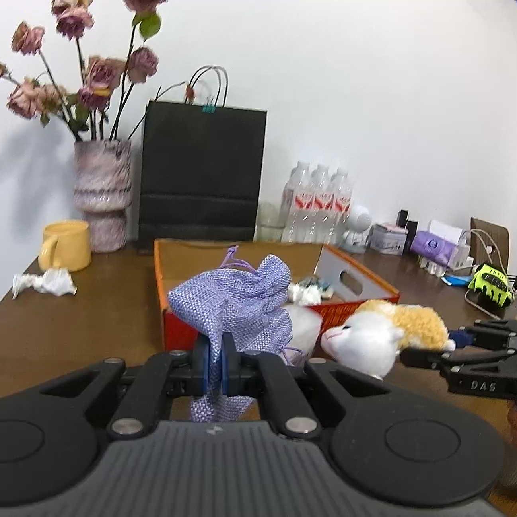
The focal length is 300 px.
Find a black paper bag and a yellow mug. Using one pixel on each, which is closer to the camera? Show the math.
Black paper bag: at (203, 170), depth ~ 60.0 cm
Yellow mug: at (65, 244), depth ~ 49.5 cm
Depths: 49.5 < 60.0
Closer to the camera: yellow mug
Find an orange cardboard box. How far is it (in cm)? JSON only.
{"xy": [356, 278], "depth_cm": 47.3}
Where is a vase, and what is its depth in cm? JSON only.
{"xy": [103, 195], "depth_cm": 56.4}
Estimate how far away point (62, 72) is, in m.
0.53
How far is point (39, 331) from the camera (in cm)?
34.2
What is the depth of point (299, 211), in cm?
74.1
